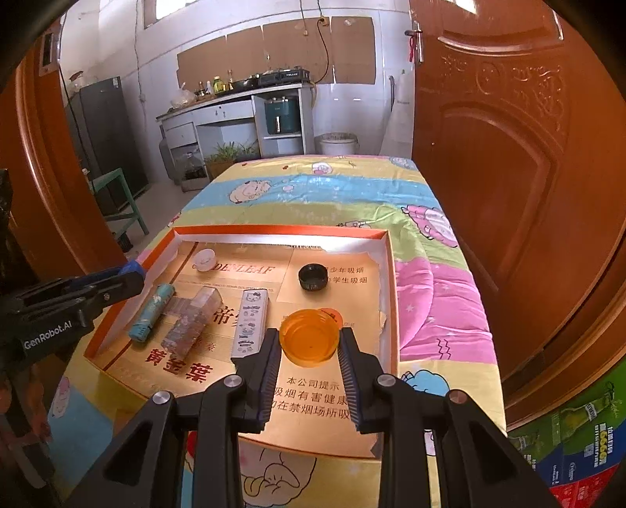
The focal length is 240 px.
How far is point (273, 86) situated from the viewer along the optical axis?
3.876 ft

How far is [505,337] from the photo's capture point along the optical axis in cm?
45.1

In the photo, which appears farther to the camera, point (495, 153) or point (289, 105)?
point (289, 105)

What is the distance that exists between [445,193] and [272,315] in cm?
74.1

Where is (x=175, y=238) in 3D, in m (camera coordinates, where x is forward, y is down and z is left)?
(0.314, -0.052, 0.203)

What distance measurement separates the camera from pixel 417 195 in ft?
1.266

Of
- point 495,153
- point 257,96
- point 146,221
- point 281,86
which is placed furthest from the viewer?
point 146,221

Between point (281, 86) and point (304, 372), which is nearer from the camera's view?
point (304, 372)

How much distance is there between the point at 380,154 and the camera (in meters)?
1.391

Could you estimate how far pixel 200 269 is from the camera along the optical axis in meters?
0.278

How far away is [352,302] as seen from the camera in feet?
0.751

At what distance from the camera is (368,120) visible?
5.467ft

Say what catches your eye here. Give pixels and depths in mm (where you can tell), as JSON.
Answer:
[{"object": "teal lighter", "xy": [153, 312], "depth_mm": 222}, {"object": "clear plastic box", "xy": [192, 317]}, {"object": "translucent orange cap", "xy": [308, 344], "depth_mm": 116}]

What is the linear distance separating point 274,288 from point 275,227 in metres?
0.078

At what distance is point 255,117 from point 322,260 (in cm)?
158.6

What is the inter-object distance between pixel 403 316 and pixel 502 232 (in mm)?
469

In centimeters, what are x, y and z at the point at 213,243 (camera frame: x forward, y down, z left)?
(31.7, -4.2, 13.7)

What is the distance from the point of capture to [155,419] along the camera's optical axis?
0.173 ft
